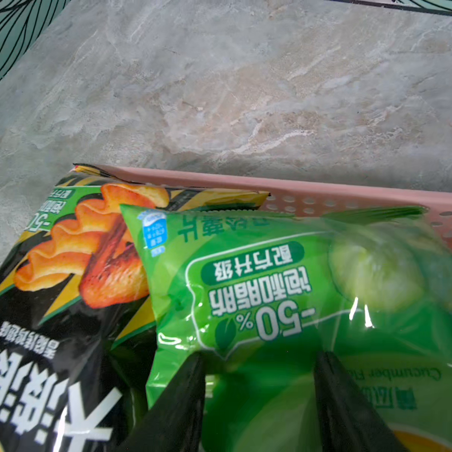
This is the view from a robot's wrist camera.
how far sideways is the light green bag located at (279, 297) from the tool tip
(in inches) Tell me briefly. From here, 0.3 inches to the right.
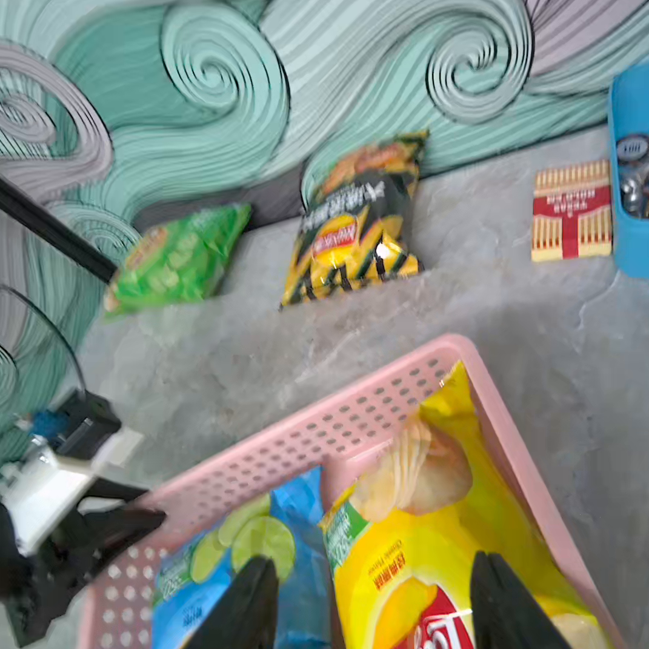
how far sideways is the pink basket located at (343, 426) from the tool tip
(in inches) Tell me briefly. From here, 0.9 inches to the left.
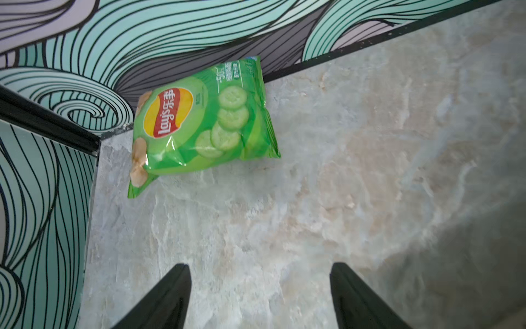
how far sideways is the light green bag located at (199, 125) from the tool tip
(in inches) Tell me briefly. From here, 2.9 inches to the left.
